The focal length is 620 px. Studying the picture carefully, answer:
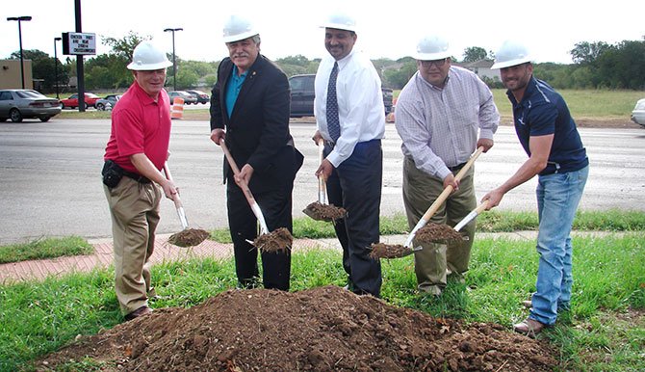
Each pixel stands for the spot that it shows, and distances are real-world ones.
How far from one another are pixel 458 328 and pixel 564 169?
1.27 m

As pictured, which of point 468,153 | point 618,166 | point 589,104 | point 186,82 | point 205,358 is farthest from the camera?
point 186,82

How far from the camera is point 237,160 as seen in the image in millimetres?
4781

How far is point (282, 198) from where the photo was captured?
4.72 meters

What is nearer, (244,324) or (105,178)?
(244,324)

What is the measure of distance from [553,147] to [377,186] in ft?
4.14

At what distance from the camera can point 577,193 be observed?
13.7 ft

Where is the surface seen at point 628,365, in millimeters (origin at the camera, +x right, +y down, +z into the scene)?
(1820, 1069, 3695)

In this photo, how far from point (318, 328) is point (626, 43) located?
5382 cm

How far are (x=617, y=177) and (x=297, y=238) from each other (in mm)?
6716

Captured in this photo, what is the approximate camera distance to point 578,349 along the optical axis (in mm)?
3885

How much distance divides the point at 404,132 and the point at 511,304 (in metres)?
1.52

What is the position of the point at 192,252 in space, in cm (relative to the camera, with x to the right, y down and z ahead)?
(-125, 63, 593)

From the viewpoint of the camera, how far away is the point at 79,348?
12.8 feet

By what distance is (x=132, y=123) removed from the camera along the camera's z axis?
434 centimetres

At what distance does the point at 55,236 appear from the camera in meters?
6.86

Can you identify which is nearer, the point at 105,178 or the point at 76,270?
the point at 105,178

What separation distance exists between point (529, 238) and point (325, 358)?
13.0ft

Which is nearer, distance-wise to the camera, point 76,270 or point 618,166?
point 76,270

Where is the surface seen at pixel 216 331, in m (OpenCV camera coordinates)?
(-0.59, 0.81, 3.46)

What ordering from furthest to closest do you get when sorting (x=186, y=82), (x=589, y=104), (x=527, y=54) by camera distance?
(x=186, y=82), (x=589, y=104), (x=527, y=54)

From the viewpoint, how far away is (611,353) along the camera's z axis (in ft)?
12.7

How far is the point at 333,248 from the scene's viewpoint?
620 centimetres
